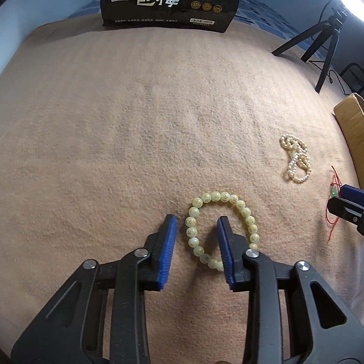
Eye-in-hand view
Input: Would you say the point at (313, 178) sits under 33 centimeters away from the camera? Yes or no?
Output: Yes.
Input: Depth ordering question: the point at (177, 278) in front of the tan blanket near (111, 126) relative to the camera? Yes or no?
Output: Yes.
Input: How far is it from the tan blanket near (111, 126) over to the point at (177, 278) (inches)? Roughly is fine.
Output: approx 5 inches
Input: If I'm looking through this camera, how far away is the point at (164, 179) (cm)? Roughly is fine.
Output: It's about 13 centimeters away.
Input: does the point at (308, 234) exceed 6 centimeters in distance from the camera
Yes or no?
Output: Yes.
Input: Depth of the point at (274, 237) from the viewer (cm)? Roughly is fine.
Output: That's 13 centimeters.
